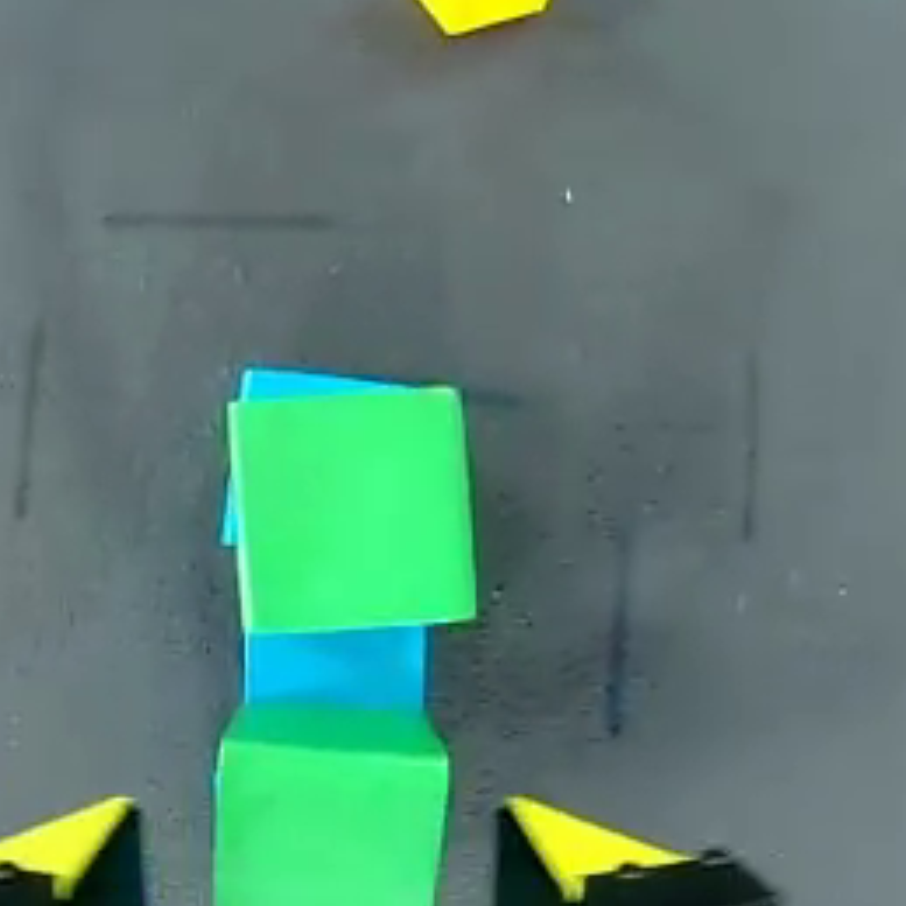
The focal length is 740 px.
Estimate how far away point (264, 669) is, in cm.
11.7
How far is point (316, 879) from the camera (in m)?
0.090
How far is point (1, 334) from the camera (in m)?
0.147
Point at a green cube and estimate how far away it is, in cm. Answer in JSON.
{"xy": [348, 480], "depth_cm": 8.9}
